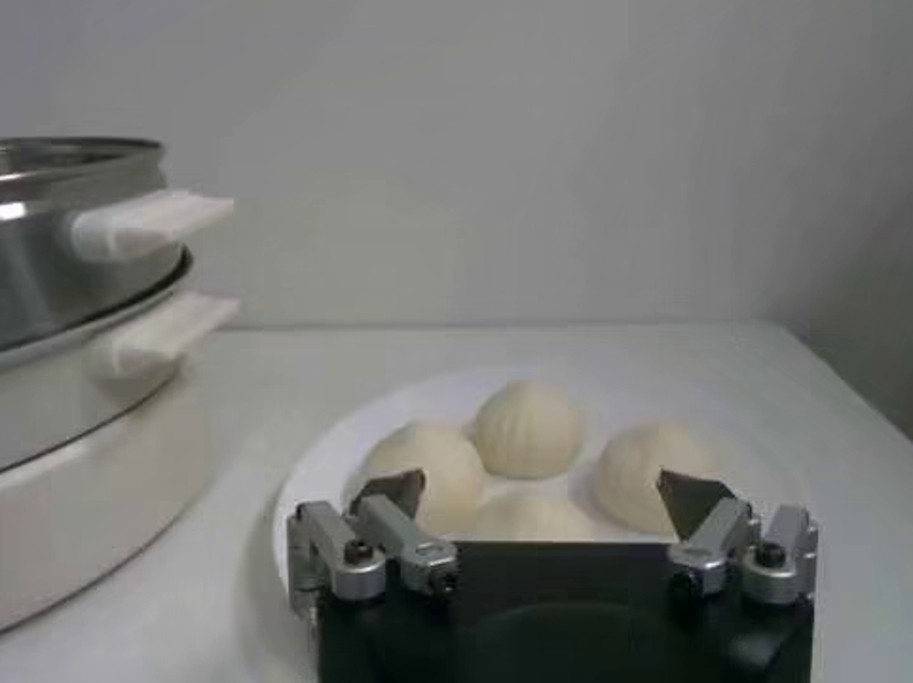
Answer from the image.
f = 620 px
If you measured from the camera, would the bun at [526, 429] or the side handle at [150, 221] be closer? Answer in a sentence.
Weighing the bun at [526, 429] against the side handle at [150, 221] for camera distance, the nearer is the side handle.
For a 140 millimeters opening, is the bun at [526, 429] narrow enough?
Yes
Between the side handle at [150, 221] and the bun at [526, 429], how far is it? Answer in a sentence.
As the crow flies, the bun at [526, 429] to the side handle at [150, 221] is 240 millimeters.
